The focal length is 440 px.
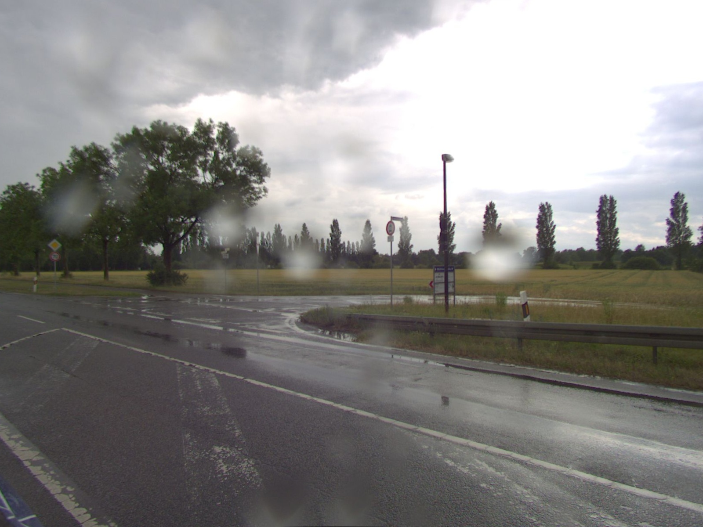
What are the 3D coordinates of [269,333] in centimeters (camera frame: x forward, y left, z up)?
(1036, 196, -162)

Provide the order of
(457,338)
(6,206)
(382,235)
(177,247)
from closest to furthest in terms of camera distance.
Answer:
(457,338), (382,235), (177,247), (6,206)

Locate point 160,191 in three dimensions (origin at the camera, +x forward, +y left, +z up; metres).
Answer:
(30.37, 13.40, 4.92)

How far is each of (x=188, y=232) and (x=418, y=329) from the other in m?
29.0

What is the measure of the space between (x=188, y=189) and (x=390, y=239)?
1994cm

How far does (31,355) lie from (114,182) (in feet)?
88.6

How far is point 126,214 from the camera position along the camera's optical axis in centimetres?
3429

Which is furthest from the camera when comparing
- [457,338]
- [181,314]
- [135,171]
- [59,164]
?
[59,164]

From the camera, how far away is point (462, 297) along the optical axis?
65.3 ft

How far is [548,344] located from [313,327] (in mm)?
5855

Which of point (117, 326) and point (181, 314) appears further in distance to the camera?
point (181, 314)

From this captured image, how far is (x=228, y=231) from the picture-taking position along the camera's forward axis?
102 feet

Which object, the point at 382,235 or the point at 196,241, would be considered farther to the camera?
the point at 196,241

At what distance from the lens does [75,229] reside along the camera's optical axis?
39.0m

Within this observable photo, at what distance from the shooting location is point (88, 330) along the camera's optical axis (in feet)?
35.1

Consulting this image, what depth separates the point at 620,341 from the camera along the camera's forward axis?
6.93 m

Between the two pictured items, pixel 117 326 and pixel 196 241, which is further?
pixel 196 241

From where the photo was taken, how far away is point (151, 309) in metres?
17.3

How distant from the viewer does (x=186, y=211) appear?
92.2 feet

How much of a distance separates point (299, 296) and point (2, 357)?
20000 mm

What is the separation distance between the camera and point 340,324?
1170 cm

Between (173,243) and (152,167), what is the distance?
6.18m

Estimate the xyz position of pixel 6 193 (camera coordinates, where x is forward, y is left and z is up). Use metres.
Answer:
(49.82, 40.12, 7.91)
